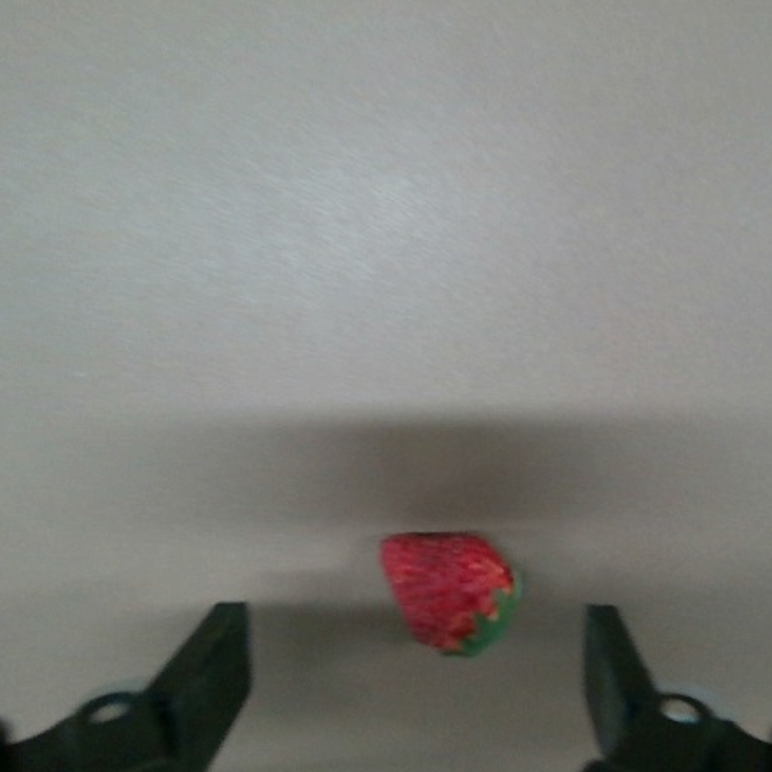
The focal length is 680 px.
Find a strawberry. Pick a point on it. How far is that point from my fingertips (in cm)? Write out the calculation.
Where the fingertips would meet: at (416, 628), depth ≈ 16.4 cm
Strawberry: at (456, 587), depth ≈ 17.6 cm
Forward = object depth − fingertip depth = 17.6 − 16.4 = 1.2 cm
Right of the fingertips ≈ 1.0 cm
Down from the fingertips ≈ -0.6 cm
Straight-line distance = √(forward² + right² + down²) = √(1.2² + 1.0² + (-0.6)²) = 1.7 cm
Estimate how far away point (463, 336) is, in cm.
19.1
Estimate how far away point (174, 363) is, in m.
0.19
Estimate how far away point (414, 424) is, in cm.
19.1
